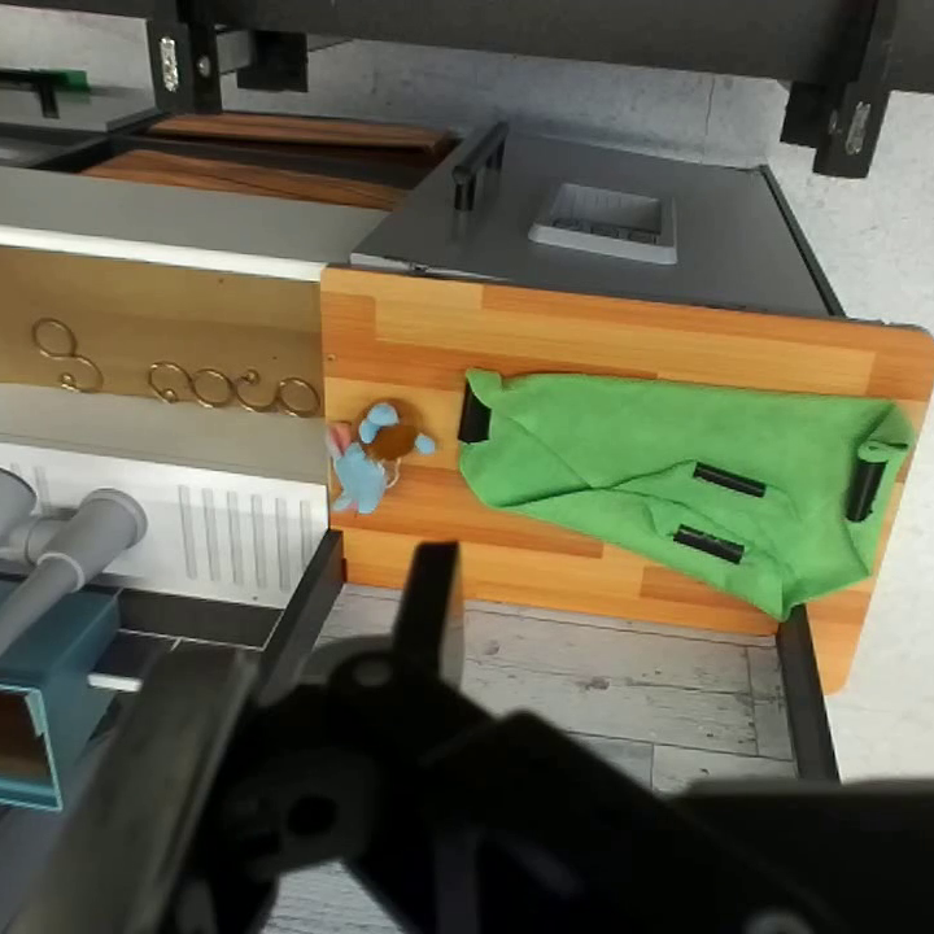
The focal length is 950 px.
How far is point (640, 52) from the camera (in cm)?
44.7
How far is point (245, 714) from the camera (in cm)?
10.7
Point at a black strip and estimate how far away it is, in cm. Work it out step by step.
Position in the image: (688, 536)
Edge pixels: (676, 532), (742, 556)
Apparent span = √((742 − 676)² + (556 − 532)²) = 70 px
Actual span ≈ 4.7 cm
Depth = focal length × actual span / apparent span = 950 × 4.7 / 70 = 63.8 cm
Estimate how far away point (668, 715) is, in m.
0.623
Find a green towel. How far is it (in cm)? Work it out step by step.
Position in the image: (596, 458)
Edge pixels: (466, 478), (883, 513)
Apparent span = √((883 − 466)² + (513 − 478)²) = 418 px
Actual span ≈ 27.9 cm
Depth = focal length × actual span / apparent span = 950 × 27.9 / 418 = 63.4 cm
